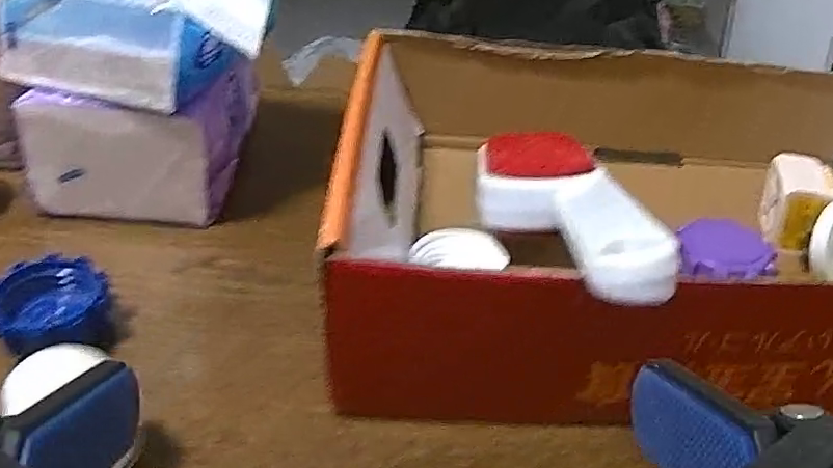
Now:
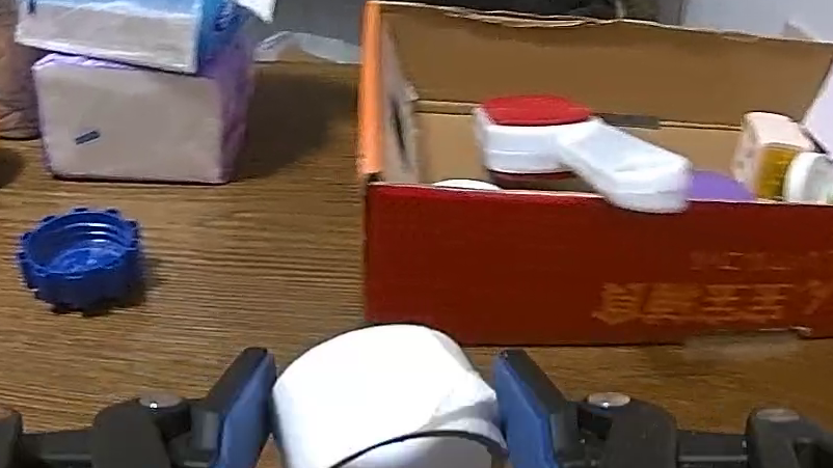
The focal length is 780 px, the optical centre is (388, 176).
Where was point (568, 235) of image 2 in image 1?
[543, 317]
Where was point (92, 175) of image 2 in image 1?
[78, 213]
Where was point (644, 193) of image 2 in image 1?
[625, 281]
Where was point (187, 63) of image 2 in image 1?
[166, 103]
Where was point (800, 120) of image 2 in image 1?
[832, 161]
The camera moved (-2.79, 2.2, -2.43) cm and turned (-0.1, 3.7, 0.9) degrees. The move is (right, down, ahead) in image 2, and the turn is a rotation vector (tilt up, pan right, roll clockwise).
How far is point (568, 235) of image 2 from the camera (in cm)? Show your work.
In image 1: (543, 317)
Lens distortion: small
Corrected for the turn = (543, 317) rotated by (0.1, -3.7, -0.9) degrees = (493, 312)
Parallax in y = 312 - 235 = 77 px
Pixels from centre = 312 - 176 = 136 px
Depth = (focal length × move down - pixels from centre × move ahead) / parallax = (780 × 2.2 - 136 × (-2.43)) / 77 = (1716 - (-330.48)) / 77 = 2046.48 / 77 = 26.6 cm
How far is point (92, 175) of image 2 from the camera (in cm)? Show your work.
In image 1: (78, 213)
Lens distortion: too large to triangulate
Depth ≈ 39.0 cm
